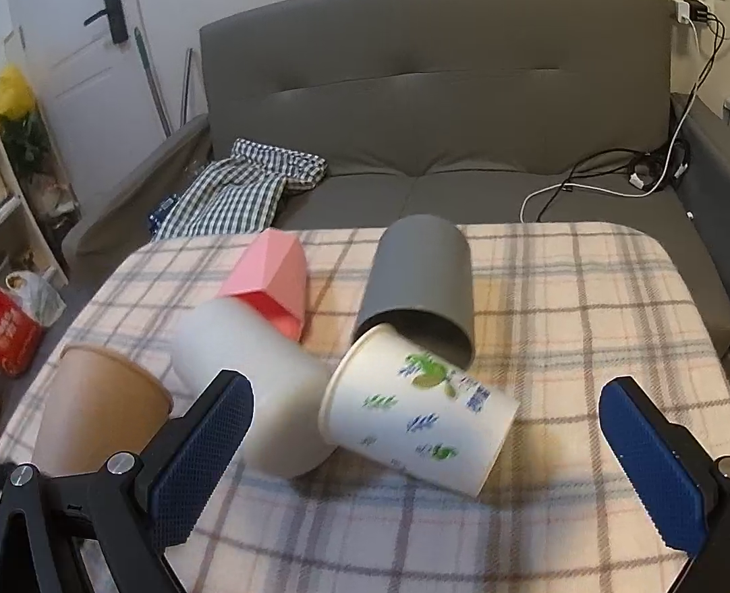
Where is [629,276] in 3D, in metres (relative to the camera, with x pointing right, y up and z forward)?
(0.208, 0.012, 0.283)

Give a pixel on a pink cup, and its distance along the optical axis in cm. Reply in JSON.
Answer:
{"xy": [268, 277], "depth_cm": 27.4}

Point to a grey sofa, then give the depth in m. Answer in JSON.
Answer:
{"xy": [440, 87], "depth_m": 0.795}

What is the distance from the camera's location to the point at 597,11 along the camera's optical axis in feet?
1.929

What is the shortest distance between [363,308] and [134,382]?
0.494 ft

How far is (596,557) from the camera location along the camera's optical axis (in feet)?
0.494

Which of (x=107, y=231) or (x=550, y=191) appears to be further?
(x=107, y=231)

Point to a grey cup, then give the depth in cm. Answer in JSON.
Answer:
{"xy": [421, 277], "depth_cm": 23.2}

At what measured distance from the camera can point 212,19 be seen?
3.068 ft

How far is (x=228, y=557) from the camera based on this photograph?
191mm

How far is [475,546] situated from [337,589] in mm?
72

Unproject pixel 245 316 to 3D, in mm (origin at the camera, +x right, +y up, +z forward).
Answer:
(-71, -13, 240)

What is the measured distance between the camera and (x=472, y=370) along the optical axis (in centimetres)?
25.7

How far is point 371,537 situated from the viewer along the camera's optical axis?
0.626 ft

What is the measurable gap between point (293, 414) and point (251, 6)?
3.642ft

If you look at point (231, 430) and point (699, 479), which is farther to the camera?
point (231, 430)

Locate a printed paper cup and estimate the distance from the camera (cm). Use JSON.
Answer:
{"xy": [421, 413], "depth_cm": 17.8}

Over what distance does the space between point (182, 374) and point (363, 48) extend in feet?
2.691

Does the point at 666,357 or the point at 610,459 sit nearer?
the point at 610,459

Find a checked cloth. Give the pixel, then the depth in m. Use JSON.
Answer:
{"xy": [233, 195], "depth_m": 0.854}

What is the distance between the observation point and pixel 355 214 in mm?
827

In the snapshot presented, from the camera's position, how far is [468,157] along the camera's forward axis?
2.827 ft
